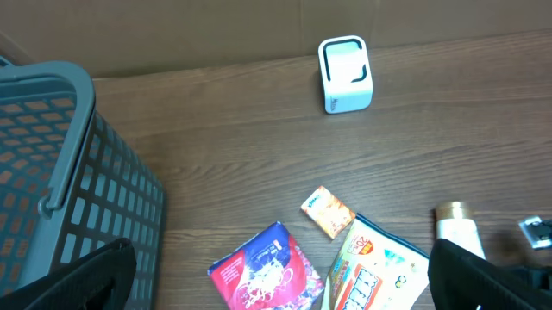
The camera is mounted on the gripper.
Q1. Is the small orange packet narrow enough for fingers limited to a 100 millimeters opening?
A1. Yes.

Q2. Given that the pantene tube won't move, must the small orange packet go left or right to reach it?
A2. right

